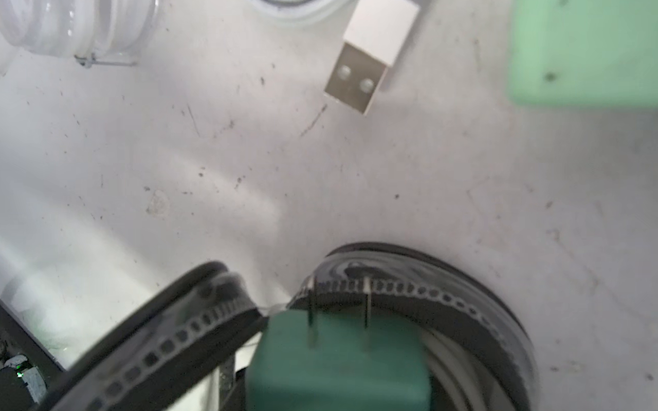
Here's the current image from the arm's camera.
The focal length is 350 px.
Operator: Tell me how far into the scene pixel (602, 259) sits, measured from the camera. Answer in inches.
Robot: 3.0 in
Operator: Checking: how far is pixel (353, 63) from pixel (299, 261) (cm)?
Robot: 6.6 cm
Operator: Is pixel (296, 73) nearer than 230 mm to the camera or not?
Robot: yes
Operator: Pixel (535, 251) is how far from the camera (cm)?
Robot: 8.3 cm
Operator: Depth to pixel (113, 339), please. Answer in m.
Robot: 0.061 m
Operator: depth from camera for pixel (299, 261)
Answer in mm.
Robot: 123 mm
